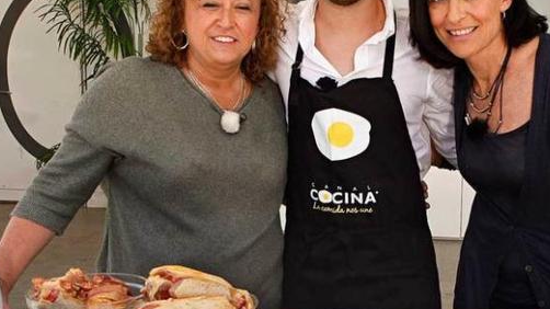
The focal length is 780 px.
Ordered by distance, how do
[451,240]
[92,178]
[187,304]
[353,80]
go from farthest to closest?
[451,240] > [353,80] > [92,178] > [187,304]

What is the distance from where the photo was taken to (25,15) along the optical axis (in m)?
6.86

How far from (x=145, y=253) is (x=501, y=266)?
86 cm

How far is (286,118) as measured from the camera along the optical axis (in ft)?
6.79

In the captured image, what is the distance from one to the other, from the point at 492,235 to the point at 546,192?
178 mm

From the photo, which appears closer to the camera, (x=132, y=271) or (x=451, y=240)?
(x=132, y=271)

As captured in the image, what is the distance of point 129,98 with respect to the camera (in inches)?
71.7

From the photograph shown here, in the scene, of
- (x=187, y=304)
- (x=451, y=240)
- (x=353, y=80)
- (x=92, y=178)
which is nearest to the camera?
(x=187, y=304)

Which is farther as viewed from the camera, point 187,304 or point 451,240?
point 451,240

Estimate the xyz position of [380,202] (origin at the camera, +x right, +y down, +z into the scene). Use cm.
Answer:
(28, 13, 205)

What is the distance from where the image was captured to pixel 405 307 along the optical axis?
205 centimetres

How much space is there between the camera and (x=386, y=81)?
2.09 metres

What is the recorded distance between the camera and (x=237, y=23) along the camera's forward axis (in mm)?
1879

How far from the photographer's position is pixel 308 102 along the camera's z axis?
207cm

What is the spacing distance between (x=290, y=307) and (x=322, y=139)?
1.46 feet

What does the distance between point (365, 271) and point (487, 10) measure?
73 cm

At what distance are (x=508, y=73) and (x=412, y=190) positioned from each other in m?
0.40

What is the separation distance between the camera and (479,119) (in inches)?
75.0

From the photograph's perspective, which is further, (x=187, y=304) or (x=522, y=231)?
(x=522, y=231)

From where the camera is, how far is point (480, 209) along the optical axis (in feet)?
6.49

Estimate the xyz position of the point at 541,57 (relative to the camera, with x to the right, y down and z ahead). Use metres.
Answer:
(0.64, -0.23, 1.84)

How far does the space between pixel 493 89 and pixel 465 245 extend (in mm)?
421

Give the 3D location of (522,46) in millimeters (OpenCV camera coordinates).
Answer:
(618, -270, 1922)
